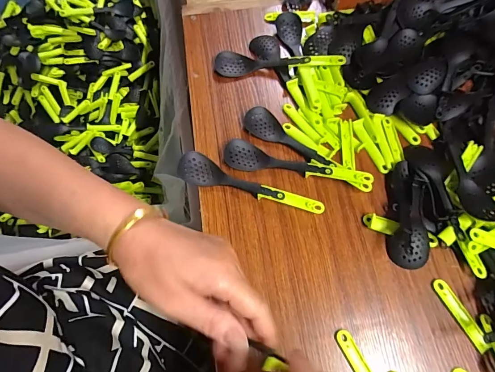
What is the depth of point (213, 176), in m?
0.386
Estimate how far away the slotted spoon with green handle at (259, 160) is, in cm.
40.6
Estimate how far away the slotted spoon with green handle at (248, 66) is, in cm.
46.7
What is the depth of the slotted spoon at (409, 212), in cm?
37.5
